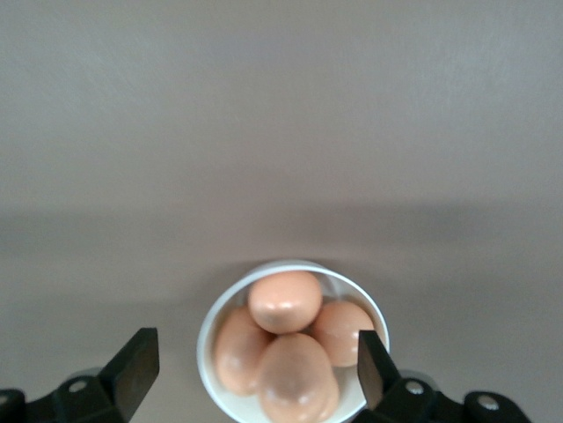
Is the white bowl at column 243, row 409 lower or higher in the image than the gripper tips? The white bowl at column 243, row 409 is lower in the image.
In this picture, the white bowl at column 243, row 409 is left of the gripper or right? I'd say left.
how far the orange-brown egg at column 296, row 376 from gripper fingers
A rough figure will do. I'd put it at 0.04 metres.
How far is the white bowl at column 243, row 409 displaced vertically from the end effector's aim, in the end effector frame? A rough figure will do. 0.07 metres down in the tool frame.
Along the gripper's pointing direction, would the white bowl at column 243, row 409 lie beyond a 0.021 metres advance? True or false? True.
